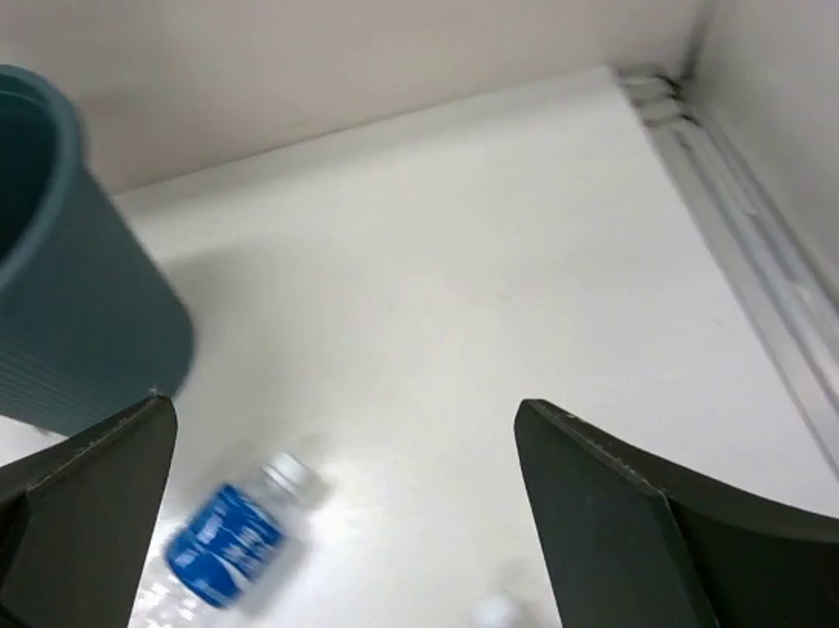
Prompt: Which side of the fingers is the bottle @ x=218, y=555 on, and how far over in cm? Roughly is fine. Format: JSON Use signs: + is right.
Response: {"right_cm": -8}

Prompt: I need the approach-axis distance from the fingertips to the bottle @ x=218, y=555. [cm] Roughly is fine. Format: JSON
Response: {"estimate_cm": 7}

